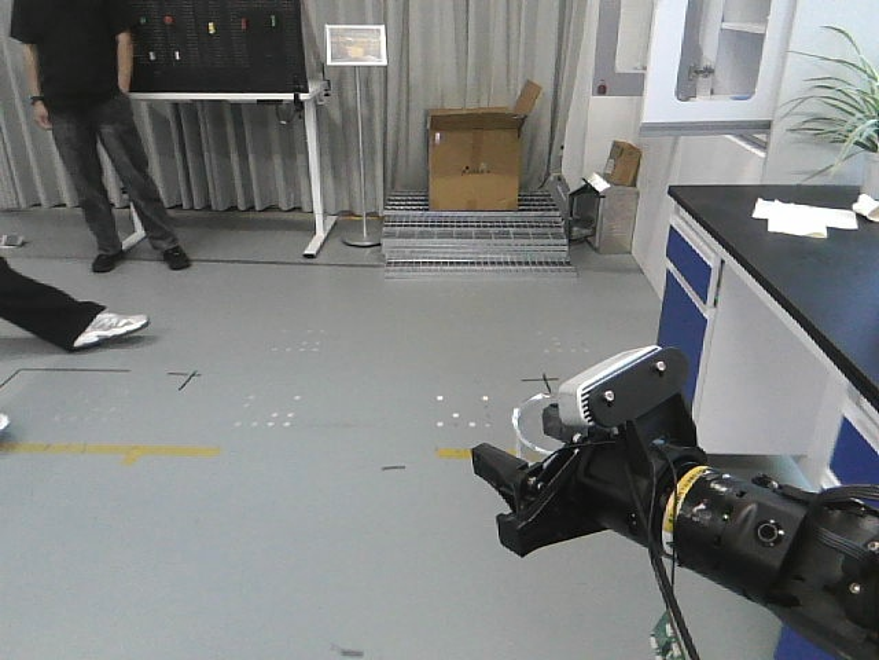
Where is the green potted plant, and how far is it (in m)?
(841, 109), 1.873 m
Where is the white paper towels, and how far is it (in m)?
(786, 217), 1.763 m
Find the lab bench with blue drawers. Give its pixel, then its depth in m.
(769, 322), 1.797 m
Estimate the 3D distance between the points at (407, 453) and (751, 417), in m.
1.014
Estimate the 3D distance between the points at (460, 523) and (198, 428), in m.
0.981
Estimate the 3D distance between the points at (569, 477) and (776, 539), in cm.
12.0
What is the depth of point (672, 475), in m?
0.383
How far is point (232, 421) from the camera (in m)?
2.296
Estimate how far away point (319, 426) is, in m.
2.239
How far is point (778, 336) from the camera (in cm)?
180.6
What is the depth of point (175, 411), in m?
2.345
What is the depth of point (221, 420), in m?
2.312
